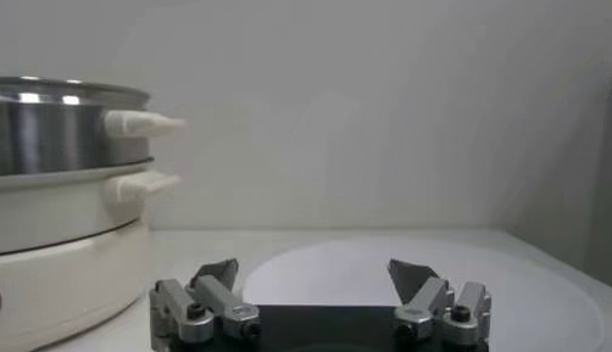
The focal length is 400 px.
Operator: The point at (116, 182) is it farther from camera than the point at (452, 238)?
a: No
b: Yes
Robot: a: No
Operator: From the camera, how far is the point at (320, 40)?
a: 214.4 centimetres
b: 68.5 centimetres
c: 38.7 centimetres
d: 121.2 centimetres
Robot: b: 68.5 centimetres
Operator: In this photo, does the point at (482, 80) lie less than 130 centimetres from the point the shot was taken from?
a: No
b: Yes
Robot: b: Yes
